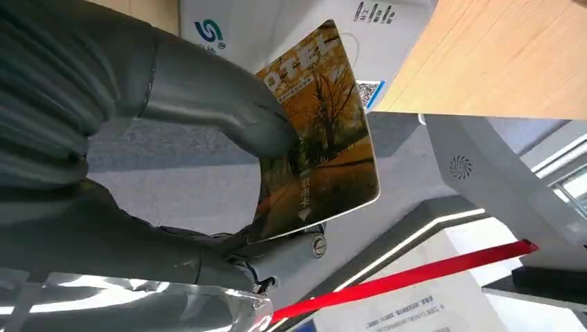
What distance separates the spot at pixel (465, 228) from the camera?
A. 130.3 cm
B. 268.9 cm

B. 268.9 cm

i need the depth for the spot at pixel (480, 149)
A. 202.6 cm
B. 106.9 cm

B. 106.9 cm

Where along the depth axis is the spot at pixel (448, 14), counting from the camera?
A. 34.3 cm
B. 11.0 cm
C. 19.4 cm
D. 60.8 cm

C. 19.4 cm

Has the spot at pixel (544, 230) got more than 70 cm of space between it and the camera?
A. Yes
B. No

A. Yes

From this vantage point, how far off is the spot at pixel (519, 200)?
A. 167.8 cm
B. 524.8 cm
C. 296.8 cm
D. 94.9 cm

D. 94.9 cm

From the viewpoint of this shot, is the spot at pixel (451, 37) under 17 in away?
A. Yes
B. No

A. Yes

